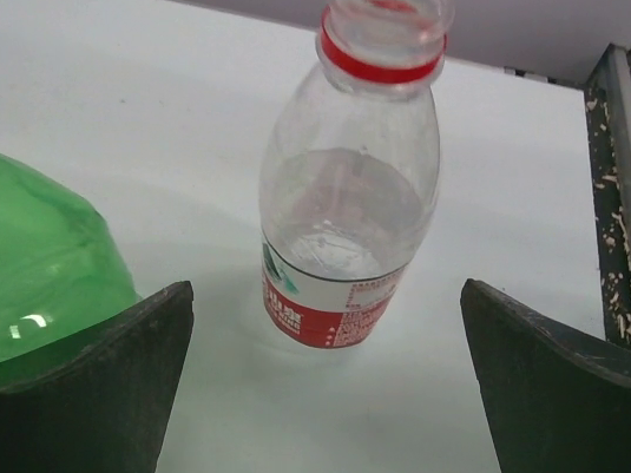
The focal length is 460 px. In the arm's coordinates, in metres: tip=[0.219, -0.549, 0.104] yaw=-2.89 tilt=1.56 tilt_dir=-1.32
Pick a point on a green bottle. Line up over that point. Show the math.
Green bottle: pixel (39, 270)
Spot straight below the gripper: (316, 395)
Error right in the image ~ -0.082 m
Error up in the image ~ -0.008 m (measured parallel to the ground, though from here the point appears above the landing spot)
Image right, in the arm's axes = (cos(yaw), sin(yaw)) = (cos(-2.89), sin(-2.89)) = (-0.969, -0.249)
Image up, in the arm's axes = (-sin(yaw), cos(yaw)) = (0.249, -0.969)
Move = error right * image right + error up * image up = -0.082 * (-0.969, -0.249) + (-0.008) * (0.249, -0.969) = (0.077, 0.028) m
Goal = tip + move = (0.219, -0.549) + (0.077, 0.028) = (0.296, -0.521) m
Distance to move = sqrt(0.077**2 + 0.028**2) = 0.082 m
Lined up before the move (within 0.02 m)? 0.082 >= 0.02, so no
